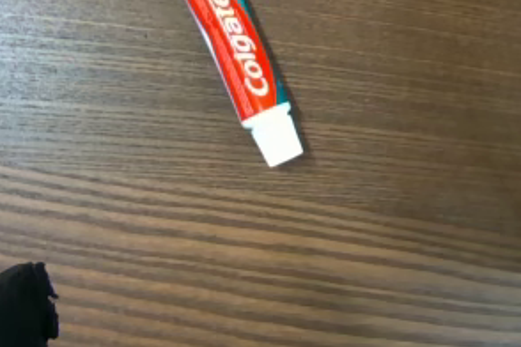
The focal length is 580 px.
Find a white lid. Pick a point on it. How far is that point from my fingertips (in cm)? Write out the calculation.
Where the fingertips would meet: at (325, 293), depth: about 9.5 cm
White lid: at (272, 124), depth: about 23.6 cm
Ahead = object depth - fingertip depth = 23.6 - 9.5 = 14.1 cm
Right of the fingertips: about -2.3 cm
Down from the fingertips: about -1.9 cm
Straight-line distance = sqrt(ahead^2 + right^2 + down^2) = sqrt(14.1^2 + (-2.3)^2 + (-1.9)^2) = 14.4 cm
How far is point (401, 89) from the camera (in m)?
0.268
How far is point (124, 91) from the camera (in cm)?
24.6
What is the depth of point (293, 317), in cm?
25.2
